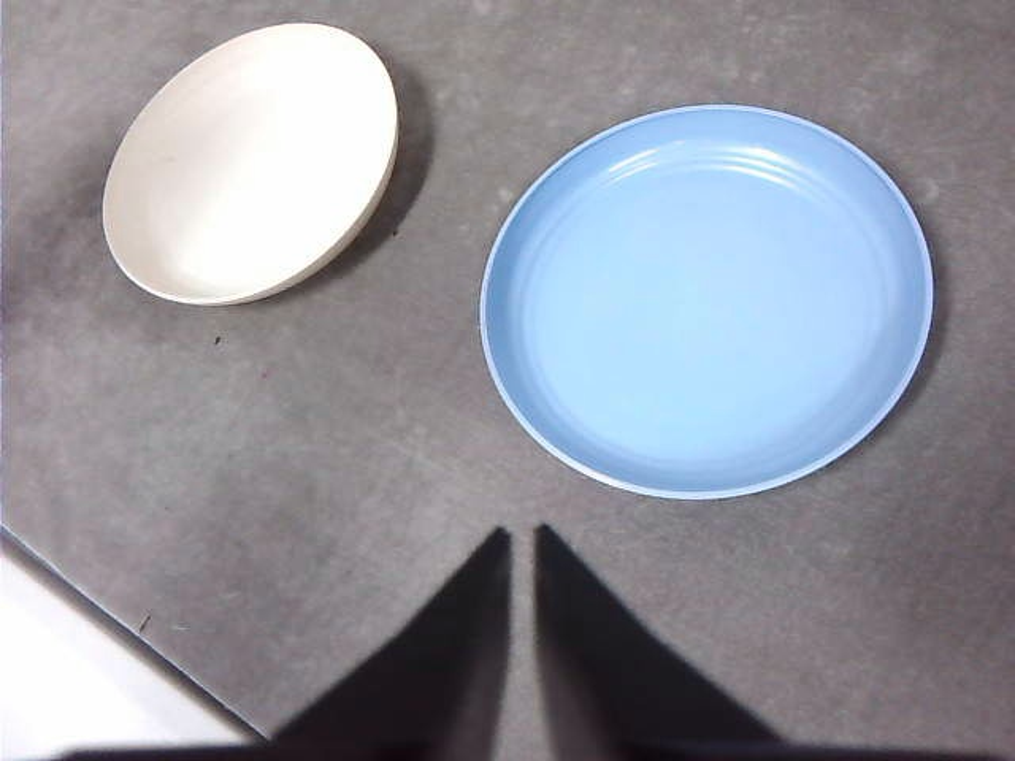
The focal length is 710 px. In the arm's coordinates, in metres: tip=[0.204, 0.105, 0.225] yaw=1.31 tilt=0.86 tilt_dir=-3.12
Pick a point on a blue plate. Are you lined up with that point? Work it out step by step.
Blue plate: at (709, 300)
Going straight down, the gripper lands at: (669, 653)
Gap right in the picture ≈ 0.034 m
Gap up in the picture ≈ 0.157 m
Picture right, in the arm's axes = (cos(yaw), sin(yaw)) = (cos(1.31), sin(1.31)) = (0.258, 0.966)
Picture up, in the arm's axes = (-sin(yaw), cos(yaw)) = (-0.966, 0.258)
Move = gap right · picture right + gap up · picture up = 0.034 · (0.258, 0.966) + 0.157 · (-0.966, 0.258) = (-0.143, 0.073) m
Goal = tip + move = (0.204, 0.105) + (-0.143, 0.073) = (0.061, 0.178) m
Distance to move = √((-0.143)² + 0.073²) = 0.161 m
Lined up (within 0.02 m)? 0.161 ≥ 0.02, so no
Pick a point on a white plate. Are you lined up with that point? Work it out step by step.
White plate: at (251, 164)
Going straight down, the gripper lands at: (669, 653)
Gap right in the picture ≈ -0.237 m
Gap up in the picture ≈ 0.295 m
Picture right, in the arm's axes = (cos(yaw), sin(yaw)) = (cos(1.31), sin(1.31)) = (0.258, 0.966)
Picture up, in the arm's axes = (-sin(yaw), cos(yaw)) = (-0.966, 0.258)
Move = gap right · picture right + gap up · picture up = -0.237 · (0.258, 0.966) + 0.295 · (-0.966, 0.258) = (-0.346, -0.153) m
Goal = tip + move = (0.204, 0.105) + (-0.346, -0.153) = (-0.142, -0.048) m
Distance to move = √((-0.346)² + (-0.153)²) = 0.378 m
Lined up (within 0.02 m)? 0.378 ≥ 0.02, so no
